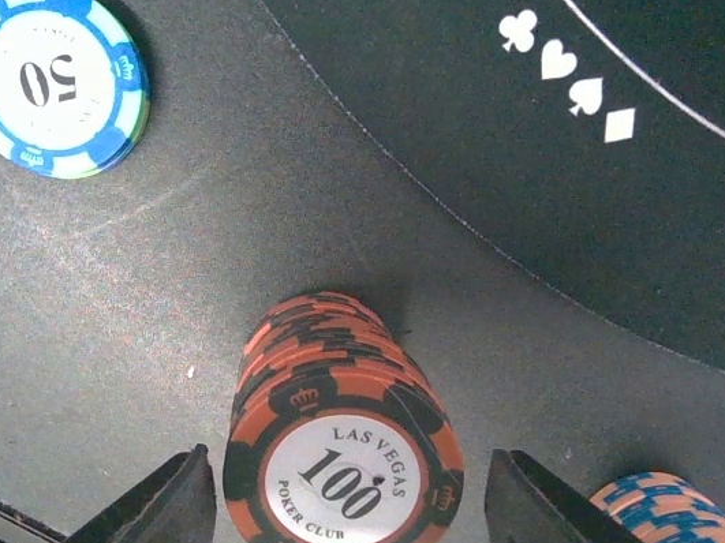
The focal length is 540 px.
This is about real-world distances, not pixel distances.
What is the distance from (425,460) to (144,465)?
9.4 cm

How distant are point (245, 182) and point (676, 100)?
0.10 m

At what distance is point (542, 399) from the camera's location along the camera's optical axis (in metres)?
0.15

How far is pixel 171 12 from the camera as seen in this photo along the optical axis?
0.12m

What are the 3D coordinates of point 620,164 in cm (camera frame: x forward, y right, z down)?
(13.1, 6.1, -2.5)

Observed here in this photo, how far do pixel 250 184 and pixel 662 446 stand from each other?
0.438ft

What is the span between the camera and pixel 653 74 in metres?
0.13

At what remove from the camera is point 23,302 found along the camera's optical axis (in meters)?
0.13

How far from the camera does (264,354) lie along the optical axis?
0.339 ft

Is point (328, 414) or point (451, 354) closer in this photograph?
point (328, 414)

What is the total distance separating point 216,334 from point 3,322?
5.5 cm

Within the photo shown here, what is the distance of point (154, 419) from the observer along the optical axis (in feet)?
0.46

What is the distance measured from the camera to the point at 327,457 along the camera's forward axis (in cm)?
8.4

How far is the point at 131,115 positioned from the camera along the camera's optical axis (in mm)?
117

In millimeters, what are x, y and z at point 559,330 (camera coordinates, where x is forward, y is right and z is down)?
(142, 51, 16)

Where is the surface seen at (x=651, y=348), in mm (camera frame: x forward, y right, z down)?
(144, 77, 21)

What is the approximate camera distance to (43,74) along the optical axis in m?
0.11

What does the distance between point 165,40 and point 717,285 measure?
14.7 cm

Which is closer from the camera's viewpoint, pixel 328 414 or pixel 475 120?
pixel 328 414

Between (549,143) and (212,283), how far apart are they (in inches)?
3.47

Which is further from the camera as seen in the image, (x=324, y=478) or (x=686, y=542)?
(x=686, y=542)
